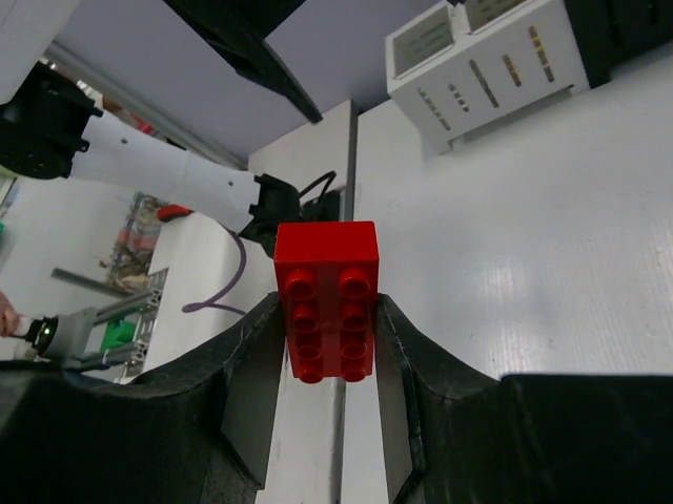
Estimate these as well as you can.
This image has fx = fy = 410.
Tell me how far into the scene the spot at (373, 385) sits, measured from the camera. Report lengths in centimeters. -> 48.0 centimetres
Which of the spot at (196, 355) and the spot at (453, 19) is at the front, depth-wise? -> The spot at (196, 355)
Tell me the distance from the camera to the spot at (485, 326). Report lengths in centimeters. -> 42.6 centimetres
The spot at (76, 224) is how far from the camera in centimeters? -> 214.4 centimetres
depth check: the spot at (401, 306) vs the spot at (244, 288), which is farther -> The spot at (244, 288)
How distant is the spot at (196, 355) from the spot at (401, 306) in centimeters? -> 42.8 centimetres
